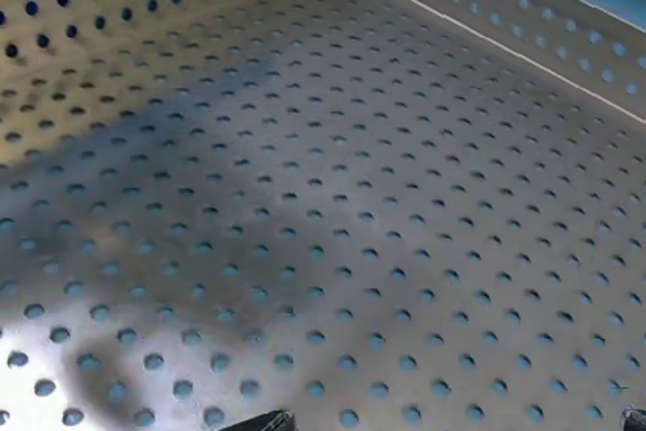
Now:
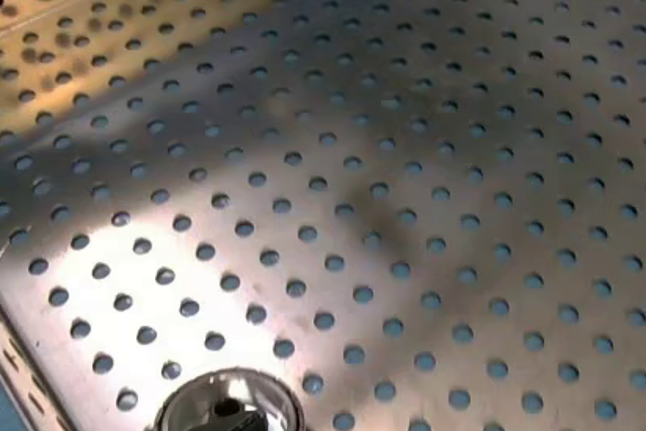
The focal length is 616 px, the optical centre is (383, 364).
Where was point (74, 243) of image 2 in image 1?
out of view
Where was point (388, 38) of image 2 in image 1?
[144, 185]
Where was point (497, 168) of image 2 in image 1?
[251, 306]
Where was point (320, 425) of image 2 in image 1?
out of view
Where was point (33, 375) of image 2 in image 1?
out of view
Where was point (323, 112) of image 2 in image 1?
[71, 260]
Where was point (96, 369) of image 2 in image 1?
out of view
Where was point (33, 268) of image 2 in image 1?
out of view
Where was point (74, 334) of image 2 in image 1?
out of view
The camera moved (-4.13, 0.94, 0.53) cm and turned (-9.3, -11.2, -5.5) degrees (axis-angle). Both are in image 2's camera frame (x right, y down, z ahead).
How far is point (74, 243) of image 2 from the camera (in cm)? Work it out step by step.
In image 1: out of view, so can't triangulate
Depth ≈ 20.3 cm
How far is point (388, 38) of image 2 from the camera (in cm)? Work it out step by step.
In image 1: (144, 185)
Lens distortion: small
With the camera's turn undone = (144, 185) rotated by (9.3, 11.2, 5.5) degrees = (287, 66)
Shift in x = 287 - 388 = -101 px
Pixels from centre = 287 - 383 = -96 px
Depth = (focal length · move right - pixels from centre · move ahead) / shift = (616 · (-4.13) - (-96) · 0.53) / (-101) = (-2544.08 - (-50.88)) / (-101) = -2493.2 / (-101) = 24.7 cm
